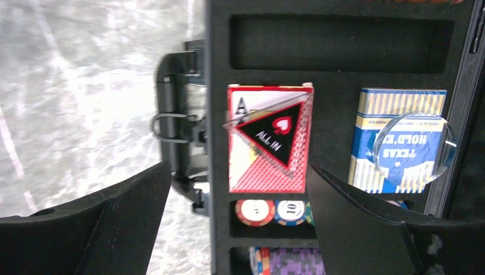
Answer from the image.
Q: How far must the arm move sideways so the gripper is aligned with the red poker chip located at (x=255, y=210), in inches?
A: Just about 0.6 in to the right.
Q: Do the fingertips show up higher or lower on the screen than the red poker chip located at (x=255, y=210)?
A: The fingertips are higher in the image.
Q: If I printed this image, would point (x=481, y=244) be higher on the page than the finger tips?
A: No.
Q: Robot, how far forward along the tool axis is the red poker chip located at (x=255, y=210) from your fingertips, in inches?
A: Roughly 0.9 in ahead of the tips.
